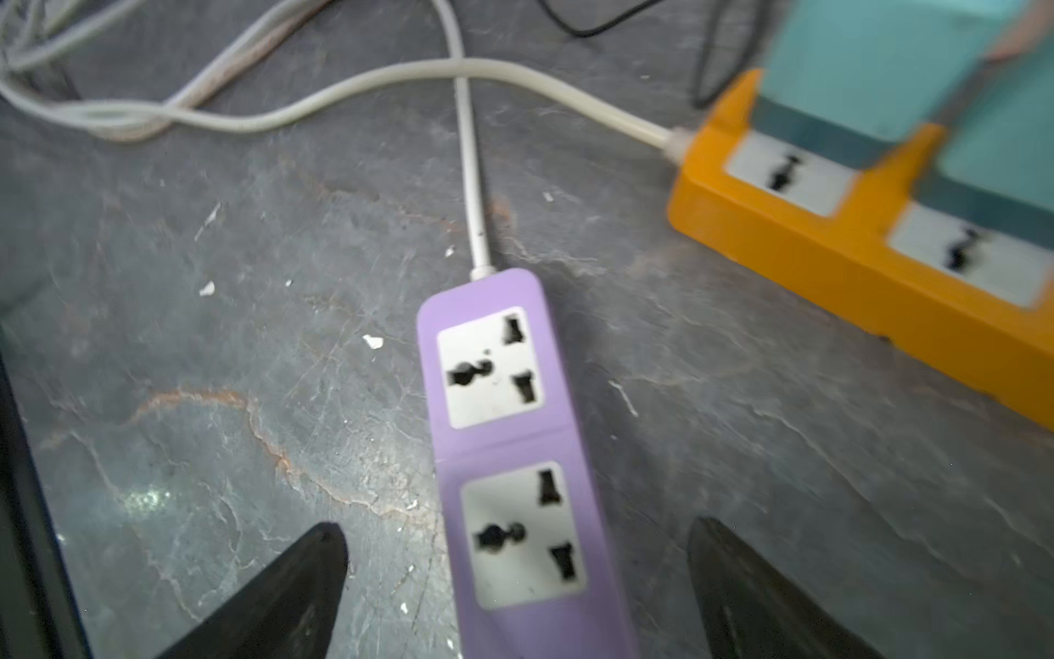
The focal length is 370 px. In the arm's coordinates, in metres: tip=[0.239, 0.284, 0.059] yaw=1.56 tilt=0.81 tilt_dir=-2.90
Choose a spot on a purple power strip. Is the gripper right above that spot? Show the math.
Purple power strip: pixel (576, 625)
Where the gripper would land: (526, 524)
Gap right in the image ≈ 0.014 m
Gap up in the image ≈ -0.023 m
Image right, in the arm's axes = (cos(yaw), sin(yaw)) = (cos(1.56), sin(1.56)) = (0.011, 1.000)
Image up, in the arm's axes = (-sin(yaw), cos(yaw)) = (-1.000, 0.011)
Move = gap right × image right + gap up × image up = 0.014 × (0.011, 1.000) + (-0.023) × (-1.000, 0.011) = (0.023, 0.014) m
Goal = tip + move = (0.239, 0.284) + (0.023, 0.014) = (0.262, 0.298) m
Length of the move = √(0.023² + 0.014²) = 0.027 m
Lined up (within 0.02 m)? 0.027 ≥ 0.02, so no
